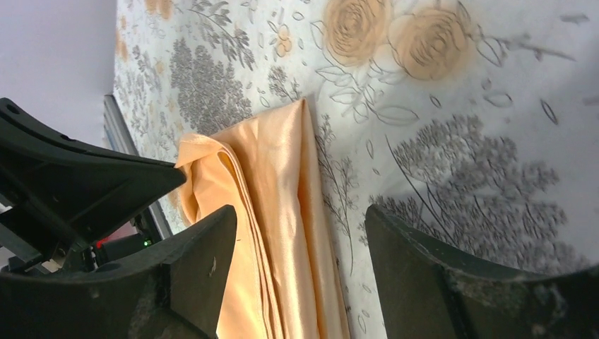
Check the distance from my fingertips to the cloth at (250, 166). Distance is 7.1 centimetres.
